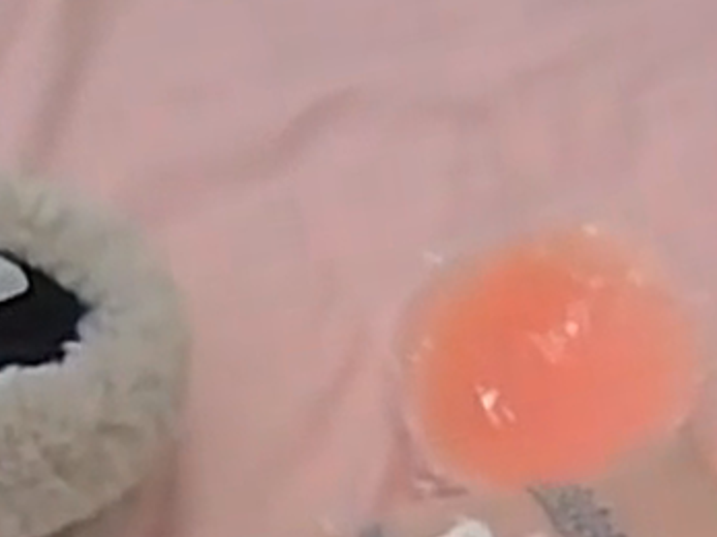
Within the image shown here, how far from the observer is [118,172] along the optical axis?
2.268 ft

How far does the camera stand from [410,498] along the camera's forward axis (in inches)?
22.94

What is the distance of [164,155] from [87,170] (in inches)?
1.35

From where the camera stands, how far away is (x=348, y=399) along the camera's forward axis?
64.7 cm

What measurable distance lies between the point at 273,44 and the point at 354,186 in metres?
0.089

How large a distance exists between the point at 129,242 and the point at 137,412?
0.069 metres

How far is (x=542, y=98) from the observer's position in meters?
0.725

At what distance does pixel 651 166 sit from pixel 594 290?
8.6 cm

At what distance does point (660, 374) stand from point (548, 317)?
0.154 ft

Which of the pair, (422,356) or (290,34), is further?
(290,34)

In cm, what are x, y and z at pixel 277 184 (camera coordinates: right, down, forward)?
(-3.4, -3.6, 69.9)

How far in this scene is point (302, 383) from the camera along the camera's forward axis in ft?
2.132

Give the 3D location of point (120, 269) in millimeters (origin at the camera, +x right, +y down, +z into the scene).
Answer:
(-80, 0, 551)

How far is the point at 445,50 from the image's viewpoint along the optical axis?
74.7 centimetres

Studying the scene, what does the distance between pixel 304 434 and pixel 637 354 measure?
131 mm

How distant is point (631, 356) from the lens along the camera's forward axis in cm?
64.4

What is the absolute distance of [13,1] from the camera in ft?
2.447

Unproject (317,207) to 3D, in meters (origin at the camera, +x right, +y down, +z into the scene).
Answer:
(-0.018, -0.026, 0.694)

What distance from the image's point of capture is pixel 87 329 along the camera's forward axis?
531 mm
